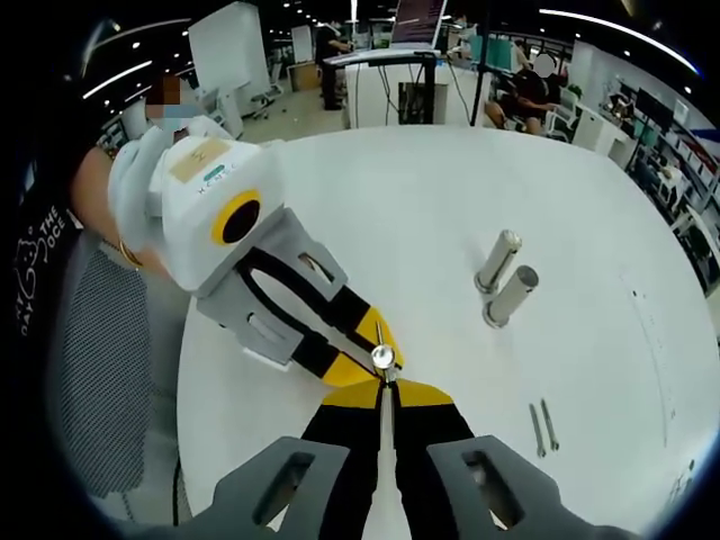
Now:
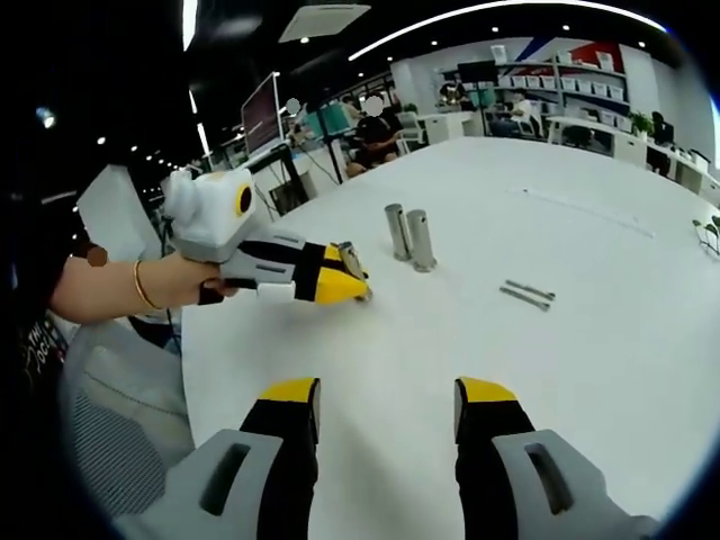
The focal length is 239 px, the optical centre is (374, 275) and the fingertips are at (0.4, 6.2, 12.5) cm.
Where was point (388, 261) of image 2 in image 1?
[466, 278]
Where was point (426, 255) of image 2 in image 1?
[504, 312]
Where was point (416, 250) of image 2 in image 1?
[499, 298]
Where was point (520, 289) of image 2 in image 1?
[543, 419]
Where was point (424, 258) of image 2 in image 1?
[500, 312]
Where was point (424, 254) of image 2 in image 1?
[503, 309]
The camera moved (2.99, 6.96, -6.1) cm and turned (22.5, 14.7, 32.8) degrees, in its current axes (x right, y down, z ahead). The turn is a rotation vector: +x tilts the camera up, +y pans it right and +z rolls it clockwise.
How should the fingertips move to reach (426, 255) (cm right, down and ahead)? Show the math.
Match in image 1: (504, 312)
Lens distortion: large, but it mostly cancels out here
With the camera's turn undone = (504, 312) rotated by (-22.5, -14.7, -32.8) degrees = (467, 342)
Disparity in y = 342 - 255 = 87 px
Pixels from centre = 342 - 275 = 67 px
Depth = (focal length × move down - pixels from centre × move ahead) / disparity = (239 × 6.96 - 67 × (-6.1)) / 87 = (1663.44 - (-408.7)) / 87 = 2072.14 / 87 = 23.8 cm
Right of the camera ≈ 5.3 cm
Down from the camera ≈ -1.9 cm
Offset = (right, down, depth) - fingertips = (5.3, -1.9, 23.8) - (0.4, 6.2, 12.5) = (4.9, -8.1, 11.3) cm
If I closed now, would that point be between the fingertips? no
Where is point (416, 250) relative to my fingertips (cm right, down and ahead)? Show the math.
Match in image 1: (499, 298)
Lens distortion: small
With the camera's turn undone = (499, 298) rotated by (-22.5, -14.7, -32.8) degrees = (455, 333)
Disparity in y = 333 - 250 = 83 px
Pixels from centre = 333 - 275 = 58 px
Depth = (focal length × move down - pixels from centre × move ahead) / disparity = (239 × 6.96 - 58 × (-6.1)) / 83 = (1663.44 - (-353.8)) / 83 = 2017.24 / 83 = 24.3 cm
Right of the camera = (x - centre x) × depth / focal length = (416 - 374) × 24.3 / 239 = 4.3 cm
Down from the camera = (y - centre y) × depth / focal length = (250 - 275) × 24.3 / 239 = -2.5 cm
Offset = (right, down, depth) - fingertips = (4.3, -2.5, 24.3) - (0.4, 6.2, 12.5) = (3.9, -8.7, 11.8) cm
If I closed now, would that point be between the fingertips? no
